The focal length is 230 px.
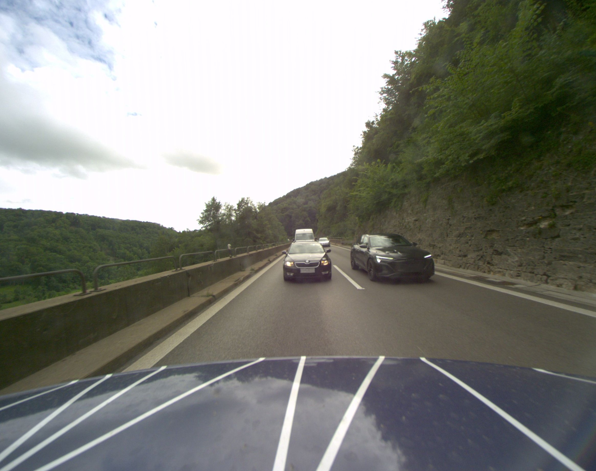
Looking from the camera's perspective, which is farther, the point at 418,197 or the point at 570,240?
the point at 418,197

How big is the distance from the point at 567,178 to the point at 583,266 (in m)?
2.39

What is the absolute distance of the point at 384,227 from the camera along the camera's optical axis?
1966 centimetres

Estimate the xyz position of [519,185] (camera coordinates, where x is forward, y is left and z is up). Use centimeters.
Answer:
(725, -706, 159)

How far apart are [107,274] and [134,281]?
86.7 meters

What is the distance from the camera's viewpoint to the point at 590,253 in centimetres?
505

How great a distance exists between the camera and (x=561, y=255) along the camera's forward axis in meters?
5.62

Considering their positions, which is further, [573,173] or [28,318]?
[573,173]

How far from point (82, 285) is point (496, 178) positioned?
1164 centimetres

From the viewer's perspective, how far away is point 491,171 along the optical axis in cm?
866

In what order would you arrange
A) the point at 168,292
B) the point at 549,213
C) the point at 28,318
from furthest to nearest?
1. the point at 549,213
2. the point at 168,292
3. the point at 28,318

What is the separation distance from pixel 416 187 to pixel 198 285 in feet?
41.2

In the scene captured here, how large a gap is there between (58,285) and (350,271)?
9571 millimetres

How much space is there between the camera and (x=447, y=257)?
10.1 meters

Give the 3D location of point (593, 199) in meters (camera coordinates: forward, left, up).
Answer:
(5.25, -6.89, 0.82)

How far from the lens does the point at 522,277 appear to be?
21.3 feet

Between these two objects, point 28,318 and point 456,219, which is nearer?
point 28,318

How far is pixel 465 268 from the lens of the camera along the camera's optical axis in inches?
350

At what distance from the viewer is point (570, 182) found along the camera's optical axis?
583 centimetres

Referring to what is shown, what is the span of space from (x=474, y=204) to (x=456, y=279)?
336 centimetres

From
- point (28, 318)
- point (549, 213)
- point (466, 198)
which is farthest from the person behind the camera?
point (466, 198)

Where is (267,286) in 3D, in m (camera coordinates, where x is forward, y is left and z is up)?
(8.25, 1.08, -1.83)

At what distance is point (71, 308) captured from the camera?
339 centimetres
